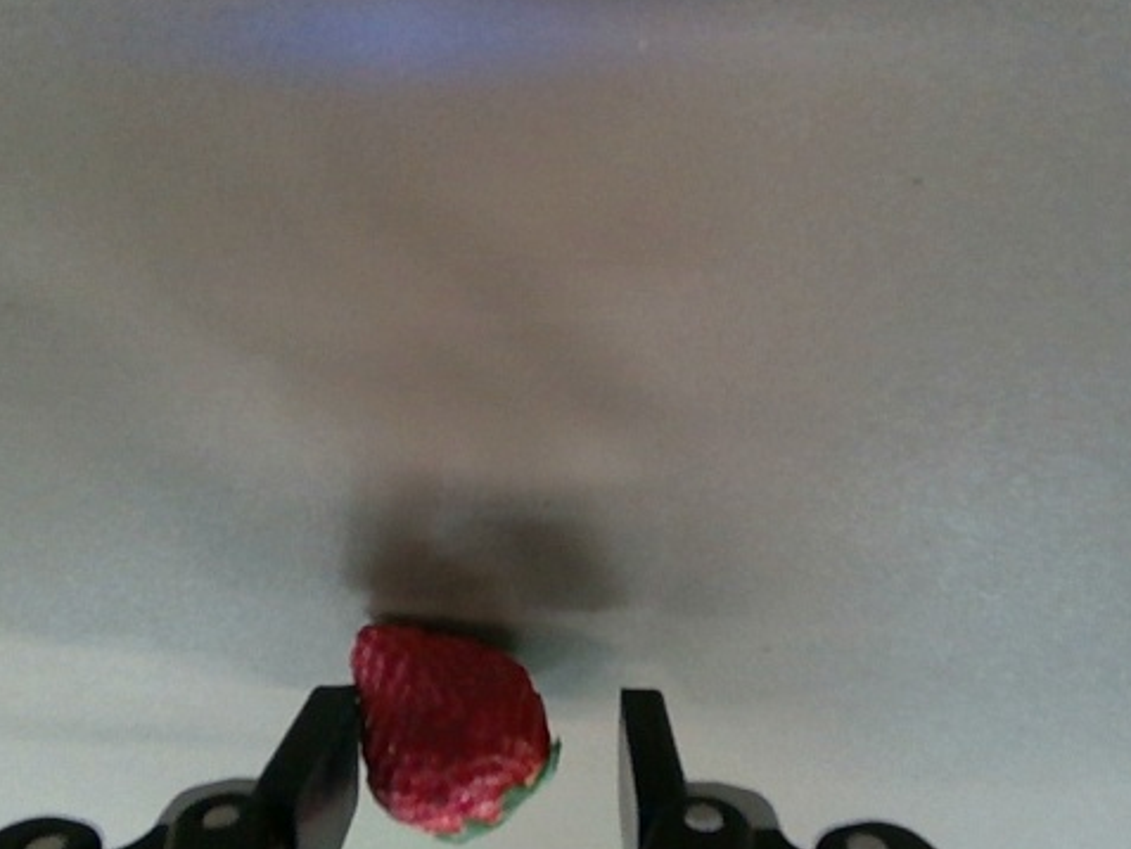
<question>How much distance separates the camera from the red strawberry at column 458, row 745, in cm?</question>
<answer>It's 14.6 cm away.</answer>
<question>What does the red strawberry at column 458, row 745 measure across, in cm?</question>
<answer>3.0 cm, roughly.</answer>
